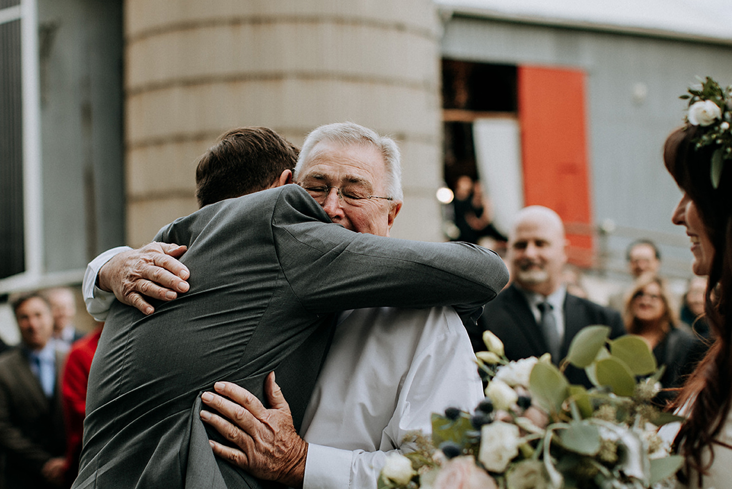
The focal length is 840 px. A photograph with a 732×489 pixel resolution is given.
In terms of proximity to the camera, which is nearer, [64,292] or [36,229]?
[64,292]

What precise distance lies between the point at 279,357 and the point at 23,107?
12.1 metres

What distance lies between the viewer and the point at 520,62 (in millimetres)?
16317

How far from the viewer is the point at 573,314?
5.05 meters

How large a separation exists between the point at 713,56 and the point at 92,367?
1903cm

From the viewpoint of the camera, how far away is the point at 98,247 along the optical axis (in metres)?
12.8

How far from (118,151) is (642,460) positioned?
41.3 feet

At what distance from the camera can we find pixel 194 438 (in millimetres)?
1984

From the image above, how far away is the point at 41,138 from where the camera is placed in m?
12.8

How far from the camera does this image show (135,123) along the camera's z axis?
12.0 metres

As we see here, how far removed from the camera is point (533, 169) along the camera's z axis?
1640 cm

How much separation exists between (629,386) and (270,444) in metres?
0.89

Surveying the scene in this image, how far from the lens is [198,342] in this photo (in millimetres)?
2067

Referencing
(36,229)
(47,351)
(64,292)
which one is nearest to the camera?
(47,351)

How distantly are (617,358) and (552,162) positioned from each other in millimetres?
15407

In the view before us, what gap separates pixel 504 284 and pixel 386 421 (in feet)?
1.56

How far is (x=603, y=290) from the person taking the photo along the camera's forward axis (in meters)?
16.2

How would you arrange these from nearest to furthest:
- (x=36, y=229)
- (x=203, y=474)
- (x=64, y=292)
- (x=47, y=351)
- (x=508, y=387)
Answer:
(x=508, y=387) < (x=203, y=474) < (x=47, y=351) < (x=64, y=292) < (x=36, y=229)

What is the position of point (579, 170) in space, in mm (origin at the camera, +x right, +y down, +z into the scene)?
(4206, -1444, 16769)

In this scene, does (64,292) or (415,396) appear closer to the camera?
(415,396)

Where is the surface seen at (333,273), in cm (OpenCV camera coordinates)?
(-8, 7, 204)

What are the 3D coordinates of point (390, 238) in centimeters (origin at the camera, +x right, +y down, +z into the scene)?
(6, -2, 215)

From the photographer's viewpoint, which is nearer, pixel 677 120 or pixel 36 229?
pixel 36 229
